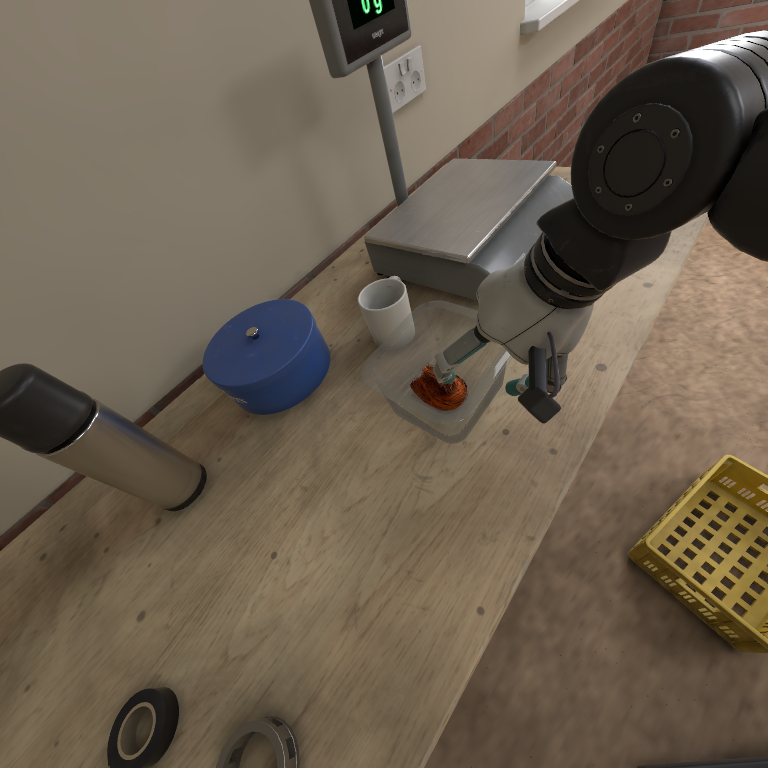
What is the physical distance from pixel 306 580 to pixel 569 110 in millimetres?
2119

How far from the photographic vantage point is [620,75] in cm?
187.6

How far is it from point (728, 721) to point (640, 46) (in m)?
3.05

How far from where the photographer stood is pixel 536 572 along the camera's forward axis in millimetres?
1094

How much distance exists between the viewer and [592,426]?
425 millimetres

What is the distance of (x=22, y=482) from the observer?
1.828 feet

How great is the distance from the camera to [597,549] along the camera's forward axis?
3.581 feet

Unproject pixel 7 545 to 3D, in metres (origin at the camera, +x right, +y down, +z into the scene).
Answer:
(-0.609, 0.261, 0.546)

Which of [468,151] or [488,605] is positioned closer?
[488,605]

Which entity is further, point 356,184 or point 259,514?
point 356,184

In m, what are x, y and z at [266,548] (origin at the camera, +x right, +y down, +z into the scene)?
(-0.152, 0.212, 0.436)

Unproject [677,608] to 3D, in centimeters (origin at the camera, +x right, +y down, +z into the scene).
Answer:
(83.6, 64.0, 96.3)

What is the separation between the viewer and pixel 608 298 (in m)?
0.54

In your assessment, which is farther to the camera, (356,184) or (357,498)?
(356,184)

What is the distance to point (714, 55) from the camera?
125mm

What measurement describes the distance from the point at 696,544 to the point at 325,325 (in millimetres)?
1288

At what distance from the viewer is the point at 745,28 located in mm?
1817

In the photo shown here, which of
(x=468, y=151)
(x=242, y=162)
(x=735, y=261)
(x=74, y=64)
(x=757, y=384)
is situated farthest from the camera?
(x=735, y=261)

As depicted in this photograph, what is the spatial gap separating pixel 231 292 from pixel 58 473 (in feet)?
1.45

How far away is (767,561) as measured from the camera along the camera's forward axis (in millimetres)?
964

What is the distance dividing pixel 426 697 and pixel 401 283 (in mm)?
508

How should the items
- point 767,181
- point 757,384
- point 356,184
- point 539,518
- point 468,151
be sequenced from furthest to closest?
point 757,384 > point 468,151 > point 356,184 > point 539,518 > point 767,181

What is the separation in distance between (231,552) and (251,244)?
568 mm
